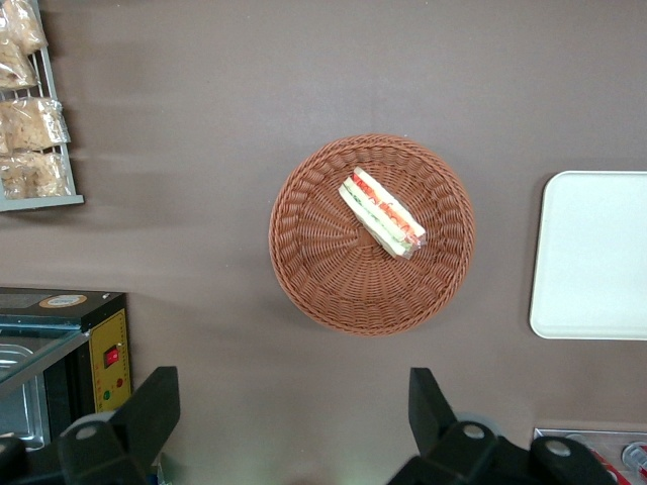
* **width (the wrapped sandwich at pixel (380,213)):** 5 cm.
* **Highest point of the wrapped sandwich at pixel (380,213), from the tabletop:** 13 cm.
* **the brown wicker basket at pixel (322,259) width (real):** 29 cm.
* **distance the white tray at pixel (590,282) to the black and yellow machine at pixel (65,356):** 78 cm.
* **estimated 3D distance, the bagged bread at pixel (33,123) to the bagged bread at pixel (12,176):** 8 cm.
